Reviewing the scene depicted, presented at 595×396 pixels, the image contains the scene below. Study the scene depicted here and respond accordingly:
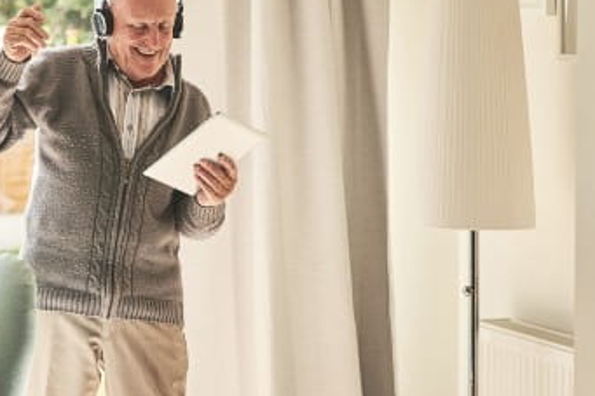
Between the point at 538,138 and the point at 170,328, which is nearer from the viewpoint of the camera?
the point at 170,328

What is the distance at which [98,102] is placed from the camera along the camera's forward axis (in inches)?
153

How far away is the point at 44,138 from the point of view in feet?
12.8

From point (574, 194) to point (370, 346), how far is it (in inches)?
32.0

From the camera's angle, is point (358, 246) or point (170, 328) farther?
point (358, 246)

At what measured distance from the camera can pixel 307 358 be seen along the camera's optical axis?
4570 millimetres

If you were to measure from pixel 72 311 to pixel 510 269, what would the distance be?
4.67 ft

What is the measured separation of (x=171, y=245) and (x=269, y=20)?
2.64 ft

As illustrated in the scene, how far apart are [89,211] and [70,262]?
0.13 meters

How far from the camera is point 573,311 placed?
175 inches

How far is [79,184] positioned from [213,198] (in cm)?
35

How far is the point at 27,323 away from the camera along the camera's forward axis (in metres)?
3.68

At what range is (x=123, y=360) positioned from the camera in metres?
3.90

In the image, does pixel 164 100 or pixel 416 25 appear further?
pixel 416 25

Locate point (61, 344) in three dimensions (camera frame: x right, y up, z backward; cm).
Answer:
(-56, -35, -391)

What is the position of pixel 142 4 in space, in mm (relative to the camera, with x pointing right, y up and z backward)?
(-357, 445, -3788)

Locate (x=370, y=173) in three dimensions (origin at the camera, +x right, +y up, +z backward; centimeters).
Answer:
(21, 7, -464)

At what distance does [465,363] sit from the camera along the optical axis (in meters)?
4.94

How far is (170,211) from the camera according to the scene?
396 centimetres

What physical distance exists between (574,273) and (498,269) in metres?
0.70

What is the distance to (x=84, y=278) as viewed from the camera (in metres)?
3.90
